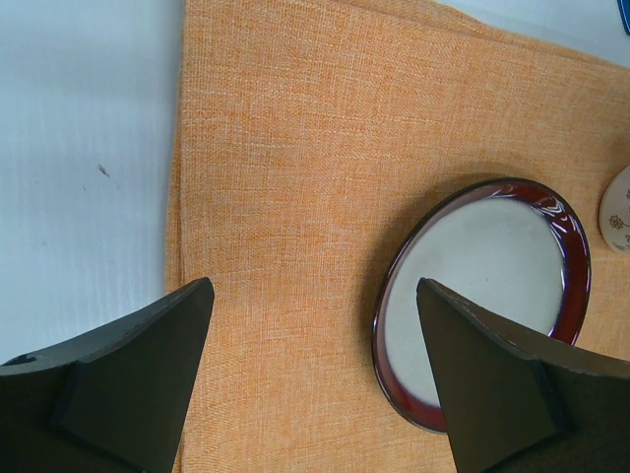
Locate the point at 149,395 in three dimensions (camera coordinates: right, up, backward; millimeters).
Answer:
(-41, -38, -94)

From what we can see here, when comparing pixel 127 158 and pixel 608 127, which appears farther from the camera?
pixel 608 127

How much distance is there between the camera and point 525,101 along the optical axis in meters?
0.276

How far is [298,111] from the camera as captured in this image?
0.718ft

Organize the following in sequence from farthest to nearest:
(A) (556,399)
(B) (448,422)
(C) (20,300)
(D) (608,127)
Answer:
(D) (608,127) → (C) (20,300) → (B) (448,422) → (A) (556,399)

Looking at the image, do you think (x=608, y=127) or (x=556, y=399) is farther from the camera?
(x=608, y=127)

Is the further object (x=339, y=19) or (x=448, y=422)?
(x=339, y=19)

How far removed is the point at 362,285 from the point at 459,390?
162 millimetres

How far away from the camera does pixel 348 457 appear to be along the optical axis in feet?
0.952

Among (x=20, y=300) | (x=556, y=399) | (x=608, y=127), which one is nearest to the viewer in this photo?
(x=556, y=399)

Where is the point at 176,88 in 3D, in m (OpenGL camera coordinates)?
(-0.076, 0.083, -0.207)

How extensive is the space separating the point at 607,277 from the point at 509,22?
0.243 m

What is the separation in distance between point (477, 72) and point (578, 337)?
0.262 meters

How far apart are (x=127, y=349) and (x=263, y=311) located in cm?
16.3

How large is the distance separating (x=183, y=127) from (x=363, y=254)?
0.137 m

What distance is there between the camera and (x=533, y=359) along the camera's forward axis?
7.2 cm

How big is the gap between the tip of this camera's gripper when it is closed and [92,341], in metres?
0.080

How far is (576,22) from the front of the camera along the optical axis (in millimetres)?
281

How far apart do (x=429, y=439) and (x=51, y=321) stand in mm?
287

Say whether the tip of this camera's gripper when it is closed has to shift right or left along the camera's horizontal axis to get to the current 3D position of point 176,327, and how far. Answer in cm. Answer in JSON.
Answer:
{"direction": "left", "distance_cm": 3.9}

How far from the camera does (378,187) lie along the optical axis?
256mm

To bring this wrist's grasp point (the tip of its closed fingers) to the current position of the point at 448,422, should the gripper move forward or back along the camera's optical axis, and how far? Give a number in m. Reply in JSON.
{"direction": "back", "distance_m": 0.034}

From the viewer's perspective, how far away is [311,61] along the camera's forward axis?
21.2cm

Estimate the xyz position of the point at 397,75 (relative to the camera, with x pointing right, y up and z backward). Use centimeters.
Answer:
(4.9, 10.2, -23.5)

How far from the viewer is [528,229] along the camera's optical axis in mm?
301

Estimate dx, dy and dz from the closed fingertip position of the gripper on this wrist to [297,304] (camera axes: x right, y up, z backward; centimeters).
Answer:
(-1.1, -2.3, -10.4)

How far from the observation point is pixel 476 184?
25.9 cm
